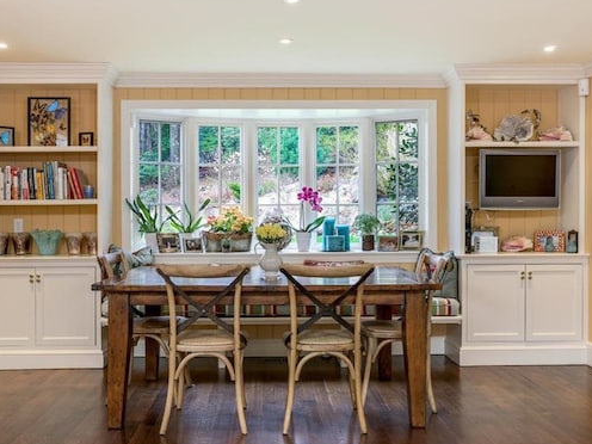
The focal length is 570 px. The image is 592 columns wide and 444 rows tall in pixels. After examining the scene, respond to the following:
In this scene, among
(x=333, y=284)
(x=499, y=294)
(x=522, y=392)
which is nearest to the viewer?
(x=333, y=284)

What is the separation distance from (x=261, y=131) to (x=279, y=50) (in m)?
1.44

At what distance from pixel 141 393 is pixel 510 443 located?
7.47ft

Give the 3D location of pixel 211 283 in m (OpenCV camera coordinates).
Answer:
(-0.48, 0.35, 3.22)

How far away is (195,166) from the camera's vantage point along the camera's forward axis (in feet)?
17.4

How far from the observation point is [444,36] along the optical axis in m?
3.74

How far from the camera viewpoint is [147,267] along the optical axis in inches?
157

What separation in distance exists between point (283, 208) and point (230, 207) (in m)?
0.49

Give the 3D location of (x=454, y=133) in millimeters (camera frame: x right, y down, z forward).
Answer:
(1301, -732, 4717)

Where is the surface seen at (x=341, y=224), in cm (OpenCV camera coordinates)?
(41, 3, 516)

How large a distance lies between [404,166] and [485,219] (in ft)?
2.82

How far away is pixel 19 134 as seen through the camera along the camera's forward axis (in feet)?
15.3

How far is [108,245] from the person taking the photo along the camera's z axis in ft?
15.0

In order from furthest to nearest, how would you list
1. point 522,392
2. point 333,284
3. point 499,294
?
point 499,294 → point 522,392 → point 333,284

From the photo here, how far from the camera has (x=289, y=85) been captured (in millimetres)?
4792

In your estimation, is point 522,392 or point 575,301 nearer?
point 522,392

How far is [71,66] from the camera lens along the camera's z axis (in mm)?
4342

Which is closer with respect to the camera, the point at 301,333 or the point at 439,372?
the point at 301,333

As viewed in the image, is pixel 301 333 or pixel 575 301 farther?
pixel 575 301

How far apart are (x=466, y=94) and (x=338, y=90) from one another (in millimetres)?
1067

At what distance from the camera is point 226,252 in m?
4.88

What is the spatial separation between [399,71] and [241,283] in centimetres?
250

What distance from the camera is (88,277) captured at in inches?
173
